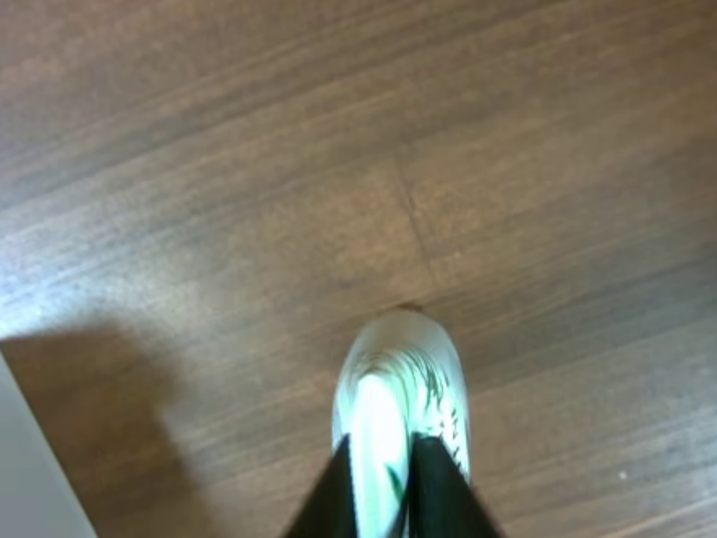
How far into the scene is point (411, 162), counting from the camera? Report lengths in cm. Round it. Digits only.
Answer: 26
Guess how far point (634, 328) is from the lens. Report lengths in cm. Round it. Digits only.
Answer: 26
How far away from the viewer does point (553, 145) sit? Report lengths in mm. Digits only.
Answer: 257
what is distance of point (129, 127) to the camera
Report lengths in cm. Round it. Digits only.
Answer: 28
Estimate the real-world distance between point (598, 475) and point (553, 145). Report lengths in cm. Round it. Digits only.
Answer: 17
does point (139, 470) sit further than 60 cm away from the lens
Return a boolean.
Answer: false
